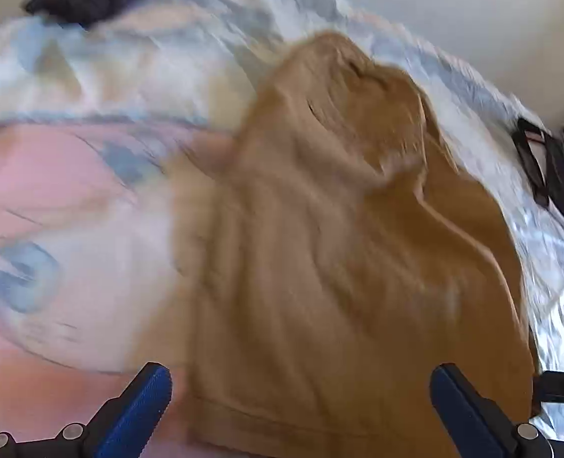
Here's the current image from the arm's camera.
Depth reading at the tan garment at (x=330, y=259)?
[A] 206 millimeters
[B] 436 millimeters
[A] 206 millimeters
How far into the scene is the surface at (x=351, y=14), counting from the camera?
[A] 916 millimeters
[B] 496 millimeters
[B] 496 millimeters
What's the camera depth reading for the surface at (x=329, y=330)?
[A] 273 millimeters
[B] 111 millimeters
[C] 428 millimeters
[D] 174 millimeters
[D] 174 millimeters
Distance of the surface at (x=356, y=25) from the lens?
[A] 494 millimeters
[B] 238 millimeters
[A] 494 millimeters
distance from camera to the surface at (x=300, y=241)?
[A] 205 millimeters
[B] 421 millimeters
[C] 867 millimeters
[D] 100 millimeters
[A] 205 millimeters
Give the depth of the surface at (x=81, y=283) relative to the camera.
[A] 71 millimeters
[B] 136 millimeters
[B] 136 millimeters
